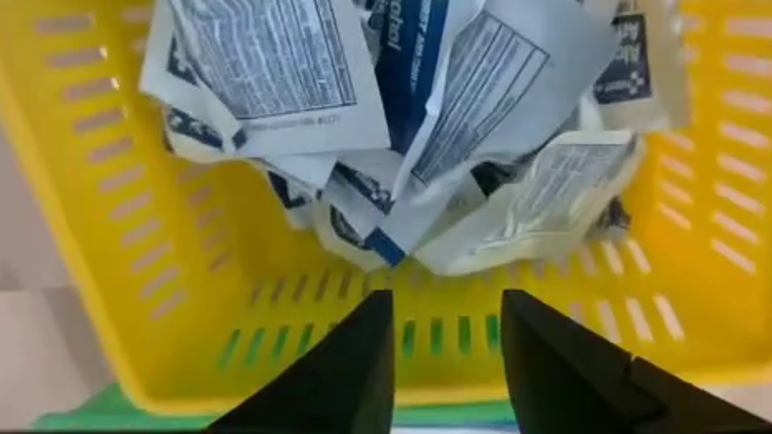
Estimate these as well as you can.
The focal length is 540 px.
Relative to the gripper, the yellow bin at <214, 289> is on the left.
Relative to the yellow bin at <214, 289>, the white packet at <530, 224> is on the right in the image.
